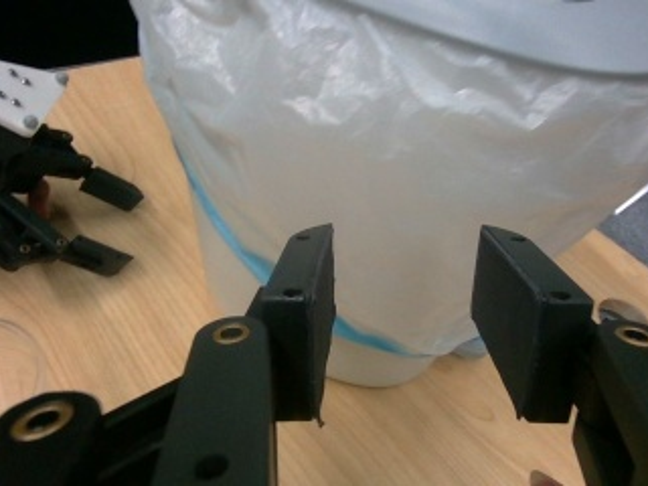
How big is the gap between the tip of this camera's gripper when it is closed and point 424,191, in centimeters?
2.8

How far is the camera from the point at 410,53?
0.110 m

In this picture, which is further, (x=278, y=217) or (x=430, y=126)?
(x=278, y=217)

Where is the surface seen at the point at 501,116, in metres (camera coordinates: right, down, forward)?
(0.047, -0.033, 0.112)

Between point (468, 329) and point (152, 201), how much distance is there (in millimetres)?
290

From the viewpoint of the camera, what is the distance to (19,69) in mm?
258

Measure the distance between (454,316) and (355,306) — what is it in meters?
0.044

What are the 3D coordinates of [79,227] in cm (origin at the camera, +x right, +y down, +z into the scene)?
(-19.0, -1.2, 36.1)

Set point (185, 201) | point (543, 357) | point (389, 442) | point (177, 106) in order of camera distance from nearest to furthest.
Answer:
1. point (543, 357)
2. point (177, 106)
3. point (389, 442)
4. point (185, 201)

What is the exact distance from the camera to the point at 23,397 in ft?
0.903

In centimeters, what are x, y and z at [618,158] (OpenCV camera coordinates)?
(8.8, -2.5, 12.3)

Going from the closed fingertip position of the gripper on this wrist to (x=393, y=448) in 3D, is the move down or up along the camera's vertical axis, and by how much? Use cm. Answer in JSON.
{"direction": "down", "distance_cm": 12.4}

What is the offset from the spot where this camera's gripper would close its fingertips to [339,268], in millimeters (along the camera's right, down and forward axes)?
(-13, 3, 56)

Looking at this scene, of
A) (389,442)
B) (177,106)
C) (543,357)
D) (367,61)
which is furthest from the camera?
(389,442)

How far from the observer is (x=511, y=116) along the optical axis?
0.369 ft

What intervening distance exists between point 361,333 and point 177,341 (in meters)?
0.148

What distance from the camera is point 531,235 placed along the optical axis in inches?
5.75

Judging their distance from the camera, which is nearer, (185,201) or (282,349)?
(282,349)

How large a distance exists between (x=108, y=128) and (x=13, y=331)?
0.220 m

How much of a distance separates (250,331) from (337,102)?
0.228 feet

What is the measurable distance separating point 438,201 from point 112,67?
0.503 metres

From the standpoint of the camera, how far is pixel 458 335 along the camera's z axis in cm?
21.3

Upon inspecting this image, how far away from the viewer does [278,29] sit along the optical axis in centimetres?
11.5

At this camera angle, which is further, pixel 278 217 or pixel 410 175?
pixel 278 217

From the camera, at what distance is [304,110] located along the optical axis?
119mm

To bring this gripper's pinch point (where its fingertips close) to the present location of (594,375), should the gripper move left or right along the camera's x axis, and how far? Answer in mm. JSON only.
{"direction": "right", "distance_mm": 24}

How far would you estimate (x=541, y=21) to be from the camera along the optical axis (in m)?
0.107
